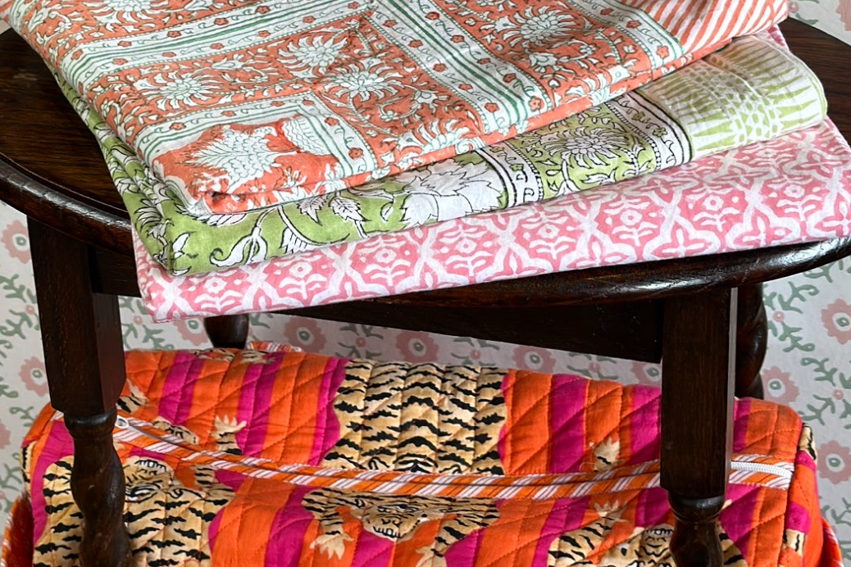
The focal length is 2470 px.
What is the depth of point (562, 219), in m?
1.249
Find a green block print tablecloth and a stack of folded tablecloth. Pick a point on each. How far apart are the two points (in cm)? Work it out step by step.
Green block print tablecloth: pixel (498, 171), depth ≈ 125.8 cm
Stack of folded tablecloth: pixel (438, 88), depth ≈ 129.3 cm
Gap across the image ≈ 5.1 cm
Depth gap = 129.3 − 125.8 = 3.5 cm
Straight-line distance = √(gap across the image² + depth gap²) = √(5.1² + 3.5²) = 6.2 cm
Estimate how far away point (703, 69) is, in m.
1.321
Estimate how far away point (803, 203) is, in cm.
124.8
